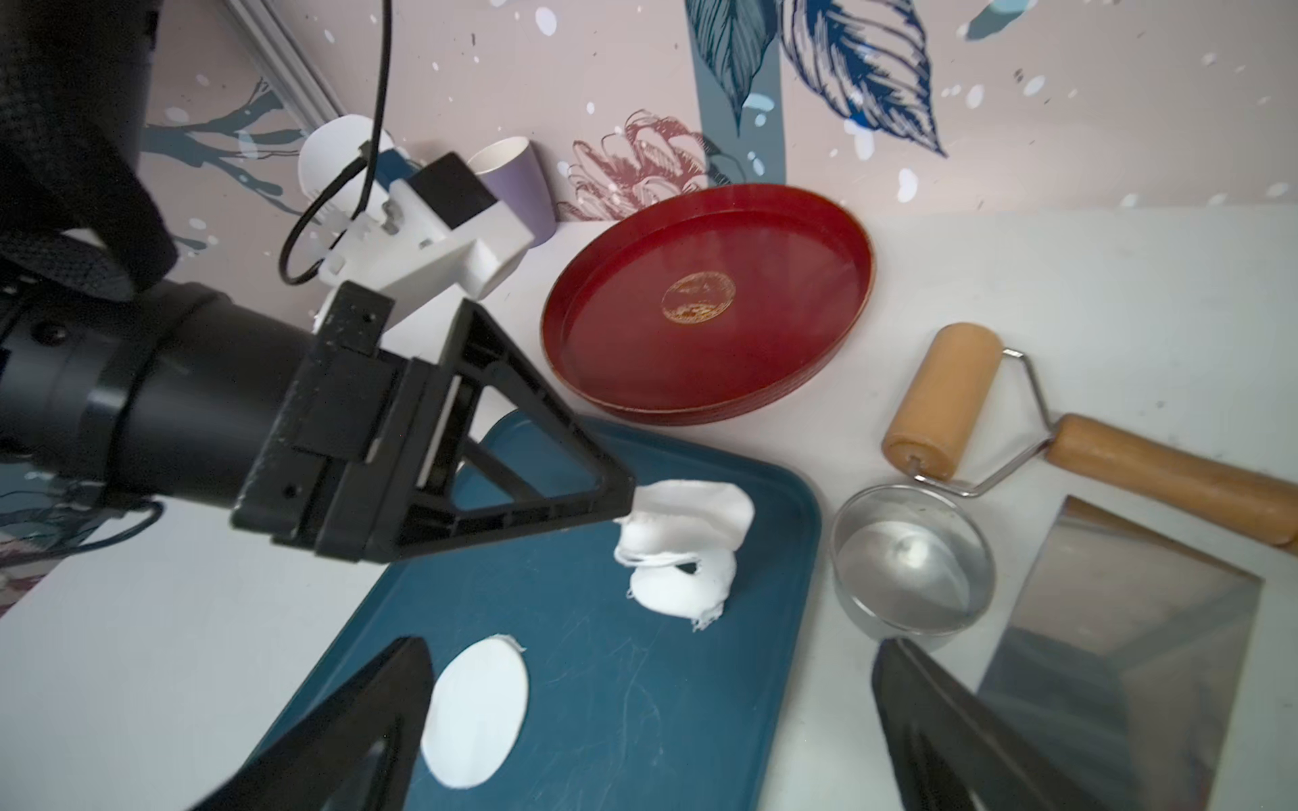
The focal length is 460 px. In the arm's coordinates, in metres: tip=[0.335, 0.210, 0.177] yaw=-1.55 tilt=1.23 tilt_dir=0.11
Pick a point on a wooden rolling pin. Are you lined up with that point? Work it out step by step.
Wooden rolling pin: pixel (1124, 457)
Going straight down, the gripper lands at: (733, 771)
Gap right in the picture ≈ 0.208 m
Gap up in the picture ≈ 0.108 m
Picture right, in the arm's axes = (cos(yaw), sin(yaw)) = (cos(-1.55), sin(-1.55)) = (0.021, -1.000)
Picture up, in the arm's axes = (-sin(yaw), cos(yaw)) = (1.000, 0.021)
Move = gap right × picture right + gap up × picture up = 0.208 × (0.021, -1.000) + 0.108 × (1.000, 0.021) = (0.112, -0.206) m
Goal = tip + move = (0.335, 0.210) + (0.112, -0.206) = (0.447, 0.004) m
Distance to move = √(0.112² + (-0.206)²) = 0.234 m
Lined up (within 0.02 m)? 0.234 ≥ 0.02, so no
